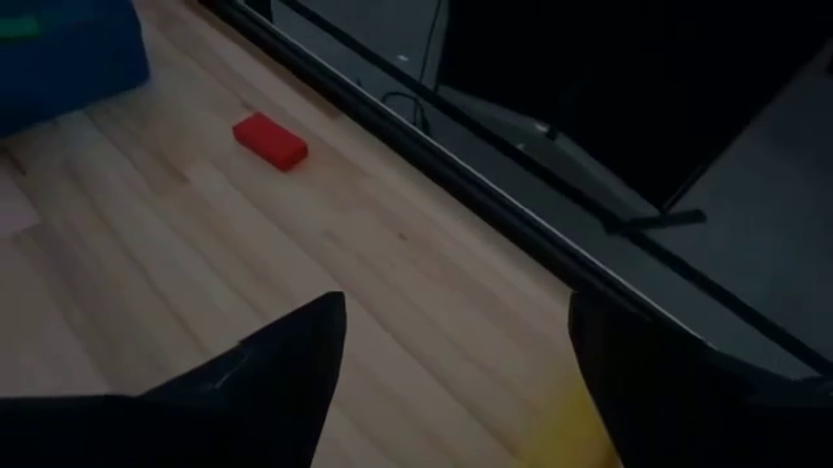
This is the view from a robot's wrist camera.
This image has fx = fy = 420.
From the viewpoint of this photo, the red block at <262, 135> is 14.3 inches away.
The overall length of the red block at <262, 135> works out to 2.5 inches.
